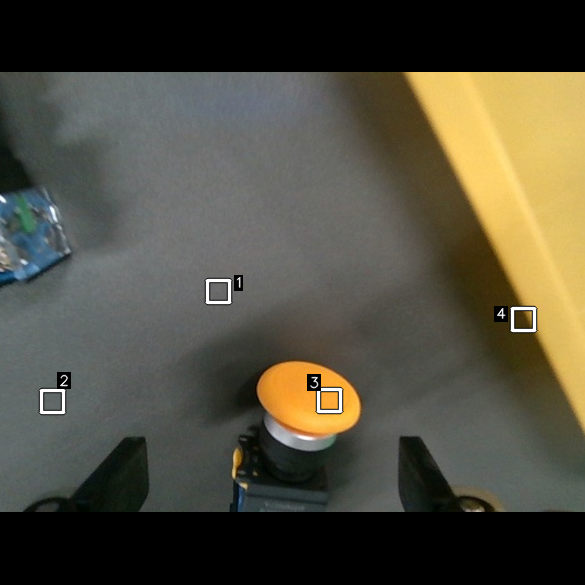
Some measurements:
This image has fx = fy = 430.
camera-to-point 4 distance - 18.0 centimeters
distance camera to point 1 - 16.3 centimeters
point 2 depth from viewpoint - 17.0 centimeters
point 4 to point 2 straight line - 19.7 centimeters
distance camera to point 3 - 15.6 centimeters
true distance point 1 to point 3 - 5.8 centimeters
